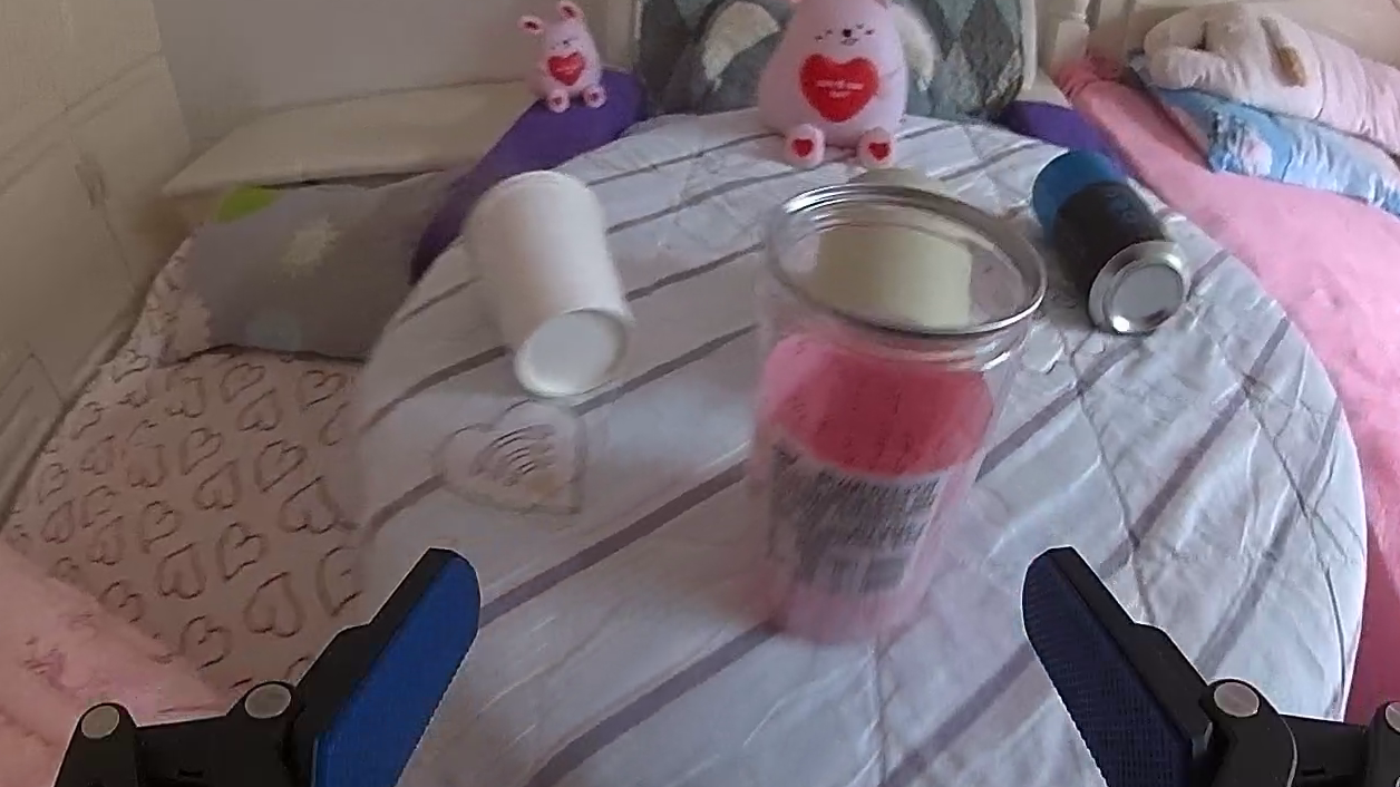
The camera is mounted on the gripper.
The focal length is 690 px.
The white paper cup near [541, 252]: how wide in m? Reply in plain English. The white paper cup near [541, 252] is roughly 0.058 meters across.
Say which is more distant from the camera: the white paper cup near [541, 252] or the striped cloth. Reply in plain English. As for the white paper cup near [541, 252] and the striped cloth, the farther away is the white paper cup.
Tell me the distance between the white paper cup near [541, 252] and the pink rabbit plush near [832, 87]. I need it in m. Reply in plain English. The actual distance between the white paper cup near [541, 252] and the pink rabbit plush near [832, 87] is close to 0.277 meters.
